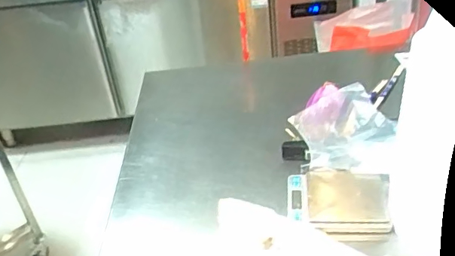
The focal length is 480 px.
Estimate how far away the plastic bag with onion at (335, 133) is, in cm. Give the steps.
Edge pixels: (288, 122), (396, 122)
Actual size: about 16.2 cm
Size in the image = 396 - 288 = 108 px
Depth = focal length * actual size / size in the image = 480 * 16.2 / 108 = 72.0 cm
